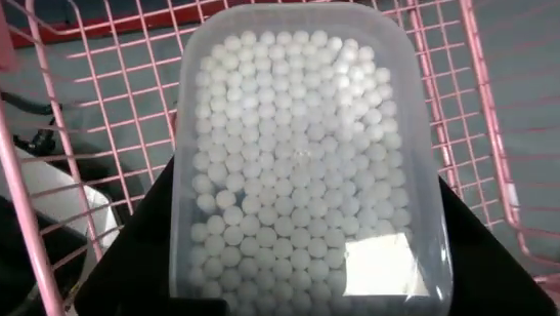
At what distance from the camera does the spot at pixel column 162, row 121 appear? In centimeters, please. ~93.1 centimeters.
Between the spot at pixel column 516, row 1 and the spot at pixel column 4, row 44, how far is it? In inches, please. ~53.4 inches.
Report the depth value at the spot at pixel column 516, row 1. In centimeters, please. ~109.4 centimeters.
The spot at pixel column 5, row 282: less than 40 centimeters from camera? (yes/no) No.
